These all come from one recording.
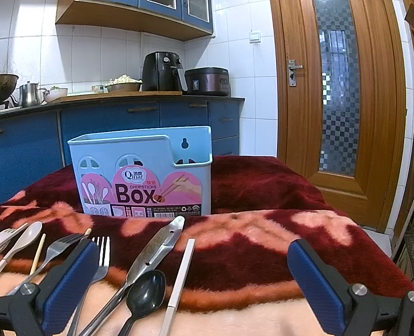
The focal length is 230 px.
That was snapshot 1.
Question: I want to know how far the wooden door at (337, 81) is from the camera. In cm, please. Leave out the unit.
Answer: 118.2

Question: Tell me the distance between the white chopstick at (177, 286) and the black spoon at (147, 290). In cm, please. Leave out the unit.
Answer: 2.4

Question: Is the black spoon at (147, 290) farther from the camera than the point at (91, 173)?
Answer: no

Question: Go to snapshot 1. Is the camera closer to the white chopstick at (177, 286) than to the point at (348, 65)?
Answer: yes

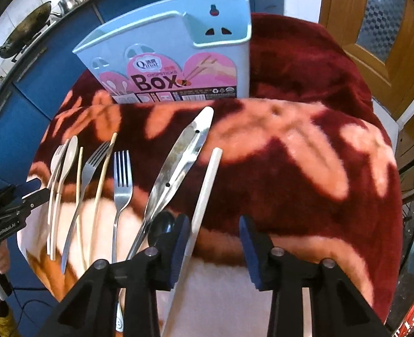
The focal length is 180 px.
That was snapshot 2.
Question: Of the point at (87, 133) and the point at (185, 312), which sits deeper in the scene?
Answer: point at (87, 133)

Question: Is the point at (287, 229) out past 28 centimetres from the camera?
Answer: no

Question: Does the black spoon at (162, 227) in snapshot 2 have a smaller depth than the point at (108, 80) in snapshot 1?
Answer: yes

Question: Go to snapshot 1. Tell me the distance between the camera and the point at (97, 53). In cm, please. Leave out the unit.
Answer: 116.1

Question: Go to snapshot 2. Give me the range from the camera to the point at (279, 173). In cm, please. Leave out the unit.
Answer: 13.3

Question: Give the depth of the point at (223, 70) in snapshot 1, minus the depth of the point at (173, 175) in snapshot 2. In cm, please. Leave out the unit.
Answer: 130.9

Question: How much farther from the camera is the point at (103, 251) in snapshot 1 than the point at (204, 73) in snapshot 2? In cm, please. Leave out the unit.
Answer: 4.4

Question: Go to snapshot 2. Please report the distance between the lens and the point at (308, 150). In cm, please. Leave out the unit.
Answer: 13.5

